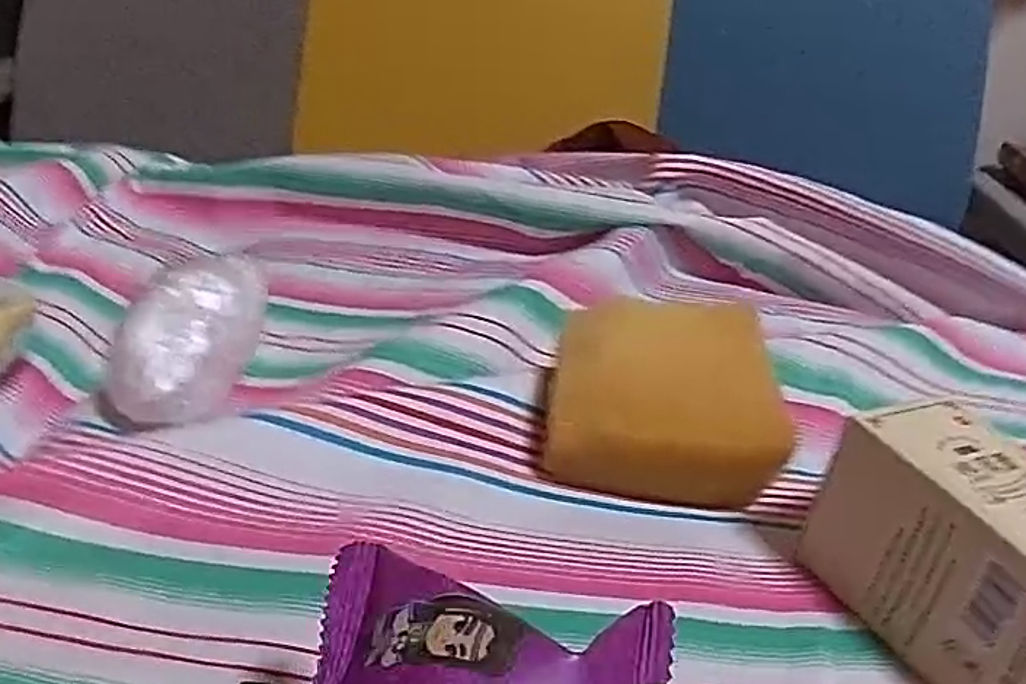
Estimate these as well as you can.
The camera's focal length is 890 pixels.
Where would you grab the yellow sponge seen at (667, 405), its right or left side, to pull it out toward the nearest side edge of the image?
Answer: right
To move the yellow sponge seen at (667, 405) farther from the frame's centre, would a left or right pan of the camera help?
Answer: left
